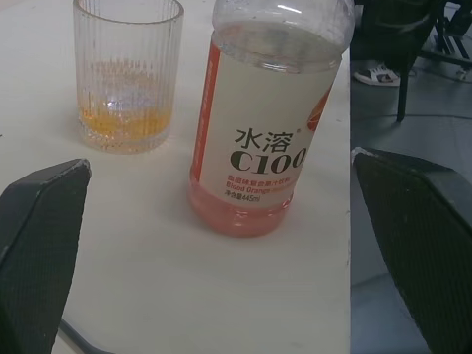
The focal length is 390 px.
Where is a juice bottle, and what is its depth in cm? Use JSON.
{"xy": [283, 20], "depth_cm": 16.7}
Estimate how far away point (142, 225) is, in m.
0.221
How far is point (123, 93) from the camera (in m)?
0.245
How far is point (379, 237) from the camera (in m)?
0.088
